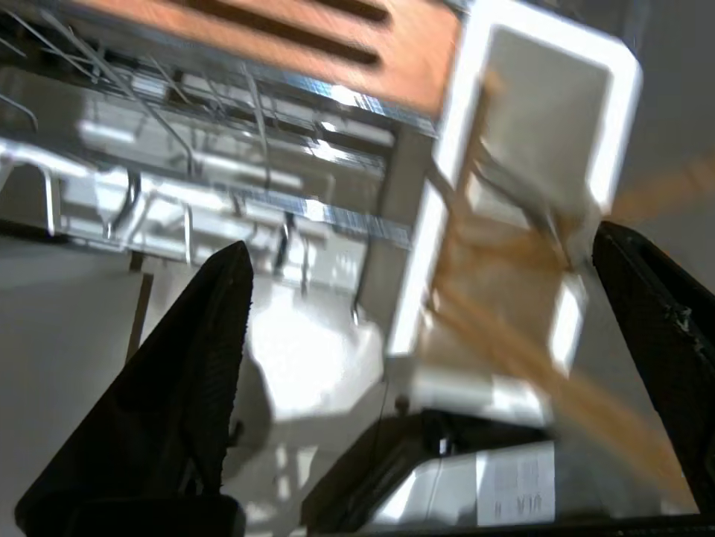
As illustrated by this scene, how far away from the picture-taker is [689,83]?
578mm

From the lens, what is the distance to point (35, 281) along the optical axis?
1.221ft

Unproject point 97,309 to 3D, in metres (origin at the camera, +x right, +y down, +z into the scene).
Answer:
(-0.262, 0.042, 0.509)

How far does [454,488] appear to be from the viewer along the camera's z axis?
568mm

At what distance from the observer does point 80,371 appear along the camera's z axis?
1.575 feet

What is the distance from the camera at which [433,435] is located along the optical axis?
57.7cm

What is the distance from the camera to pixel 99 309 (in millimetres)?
514

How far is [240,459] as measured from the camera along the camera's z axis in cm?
83.9

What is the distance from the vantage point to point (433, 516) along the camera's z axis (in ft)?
1.831

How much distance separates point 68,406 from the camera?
461mm
